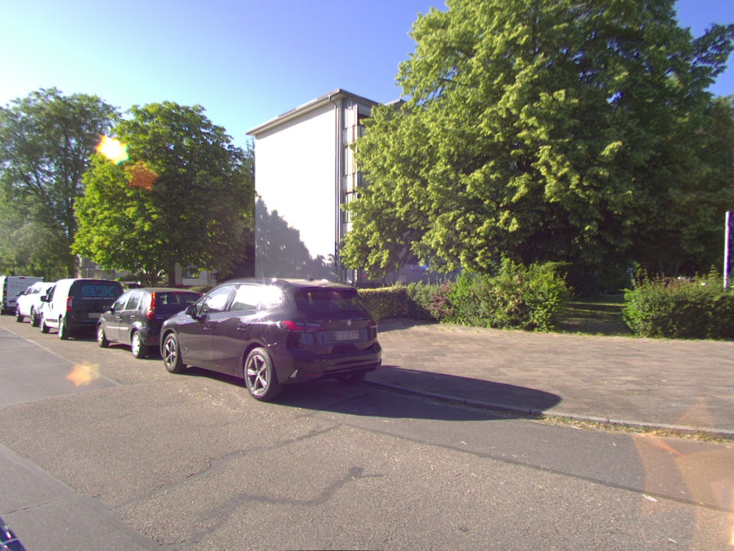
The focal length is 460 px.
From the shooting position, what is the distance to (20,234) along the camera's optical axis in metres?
39.4

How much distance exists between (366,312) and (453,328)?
25.6ft

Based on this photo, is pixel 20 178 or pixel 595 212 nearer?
pixel 595 212

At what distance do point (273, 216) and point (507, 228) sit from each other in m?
20.1

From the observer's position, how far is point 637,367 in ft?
26.2

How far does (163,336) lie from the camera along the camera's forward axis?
7777mm

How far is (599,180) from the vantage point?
13.9 m

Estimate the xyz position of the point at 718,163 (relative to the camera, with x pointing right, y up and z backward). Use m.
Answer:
(11.28, 3.50, -15.61)

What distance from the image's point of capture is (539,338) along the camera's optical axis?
11.9 meters

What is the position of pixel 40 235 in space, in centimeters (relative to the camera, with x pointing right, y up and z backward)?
(-3196, 379, -4268)

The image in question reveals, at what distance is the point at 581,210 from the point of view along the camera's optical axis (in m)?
14.1

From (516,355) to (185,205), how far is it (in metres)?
18.5

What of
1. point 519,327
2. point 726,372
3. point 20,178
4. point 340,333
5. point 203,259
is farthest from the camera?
point 20,178

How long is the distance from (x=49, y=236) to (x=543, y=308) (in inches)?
1721

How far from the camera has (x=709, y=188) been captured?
573 inches

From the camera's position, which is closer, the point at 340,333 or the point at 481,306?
the point at 340,333

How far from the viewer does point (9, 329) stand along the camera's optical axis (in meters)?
15.4

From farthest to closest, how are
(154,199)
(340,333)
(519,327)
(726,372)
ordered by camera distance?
1. (154,199)
2. (519,327)
3. (726,372)
4. (340,333)

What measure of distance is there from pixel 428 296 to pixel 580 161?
5.97 metres

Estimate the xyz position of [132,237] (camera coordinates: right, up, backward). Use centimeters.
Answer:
(-1076, 169, -2028)

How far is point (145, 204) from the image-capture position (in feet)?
70.0

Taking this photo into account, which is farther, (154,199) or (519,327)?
(154,199)

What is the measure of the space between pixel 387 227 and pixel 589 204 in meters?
6.86
